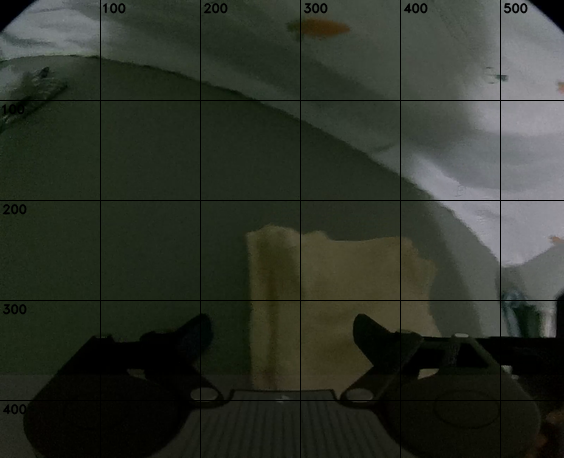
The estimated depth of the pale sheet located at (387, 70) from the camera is 31.5 centimeters.
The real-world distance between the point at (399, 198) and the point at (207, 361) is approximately 36.9 centimeters.
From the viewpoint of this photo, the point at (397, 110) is 36.9 centimeters away.
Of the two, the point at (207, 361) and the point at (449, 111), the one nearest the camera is the point at (207, 361).
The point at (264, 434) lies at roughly 4.4 centimeters from the camera.
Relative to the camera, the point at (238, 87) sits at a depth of 34.1 centimeters.
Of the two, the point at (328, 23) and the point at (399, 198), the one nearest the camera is the point at (328, 23).
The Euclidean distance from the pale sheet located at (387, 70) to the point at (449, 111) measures 13.8 centimeters.
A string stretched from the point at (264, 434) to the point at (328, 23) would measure 41.8 centimeters.
